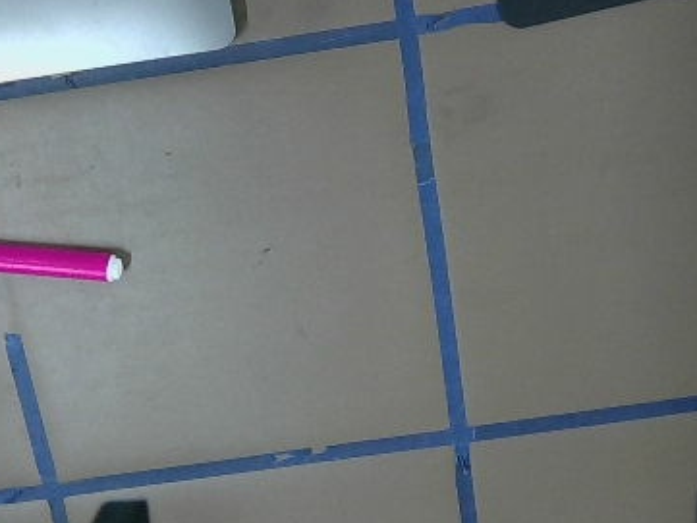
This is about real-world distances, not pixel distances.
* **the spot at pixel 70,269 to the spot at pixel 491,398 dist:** 251 mm
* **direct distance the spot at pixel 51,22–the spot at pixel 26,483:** 276 mm
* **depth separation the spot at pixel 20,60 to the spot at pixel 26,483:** 88 mm
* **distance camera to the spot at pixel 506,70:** 472 mm
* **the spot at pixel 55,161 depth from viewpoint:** 489 mm
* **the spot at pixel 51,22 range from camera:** 458 mm
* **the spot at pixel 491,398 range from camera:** 533 mm
